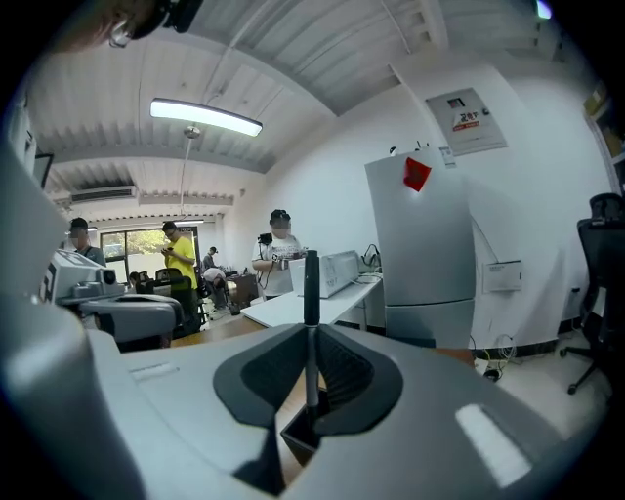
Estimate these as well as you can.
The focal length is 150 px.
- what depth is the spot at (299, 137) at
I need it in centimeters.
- 195.4 cm
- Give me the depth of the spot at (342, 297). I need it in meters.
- 0.830 m
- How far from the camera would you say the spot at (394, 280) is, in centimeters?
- 74.8 cm
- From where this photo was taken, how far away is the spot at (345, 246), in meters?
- 1.672 m
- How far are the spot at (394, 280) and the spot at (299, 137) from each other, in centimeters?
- 236.4 cm
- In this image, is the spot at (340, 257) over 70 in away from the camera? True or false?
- false
